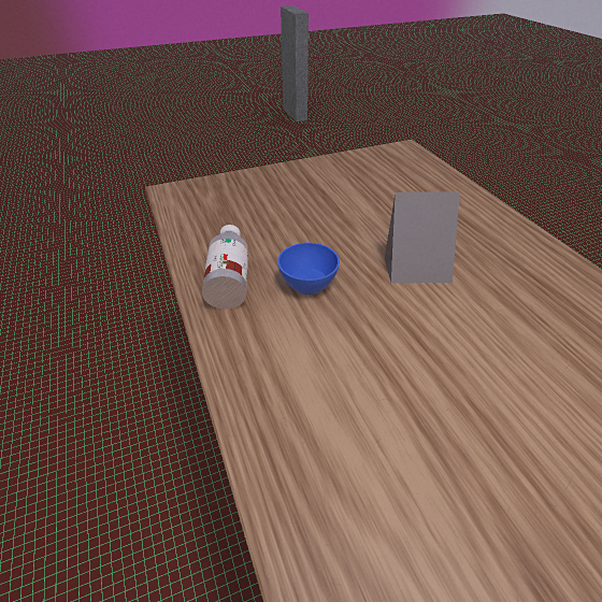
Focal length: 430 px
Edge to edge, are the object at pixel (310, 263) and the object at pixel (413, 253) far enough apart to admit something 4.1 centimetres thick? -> yes
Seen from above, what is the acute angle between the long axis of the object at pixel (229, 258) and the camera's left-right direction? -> ~86°
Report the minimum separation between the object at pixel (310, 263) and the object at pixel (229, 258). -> ~4.2 centimetres
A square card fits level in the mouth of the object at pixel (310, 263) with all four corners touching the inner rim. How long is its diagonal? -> ~7.7 centimetres
